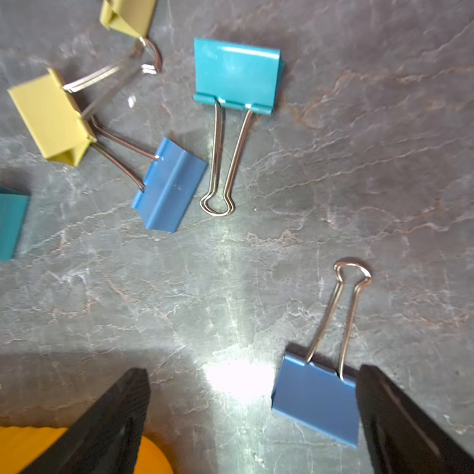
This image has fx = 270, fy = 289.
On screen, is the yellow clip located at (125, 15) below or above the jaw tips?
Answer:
Above.
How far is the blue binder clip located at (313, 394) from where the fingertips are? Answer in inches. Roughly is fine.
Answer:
4in.
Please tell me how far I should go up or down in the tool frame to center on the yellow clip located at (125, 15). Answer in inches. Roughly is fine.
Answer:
Up by 5in.
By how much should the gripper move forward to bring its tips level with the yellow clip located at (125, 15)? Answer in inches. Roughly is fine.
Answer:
6in.
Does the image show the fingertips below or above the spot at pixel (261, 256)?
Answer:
Below.
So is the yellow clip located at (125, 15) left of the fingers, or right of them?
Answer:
Left.
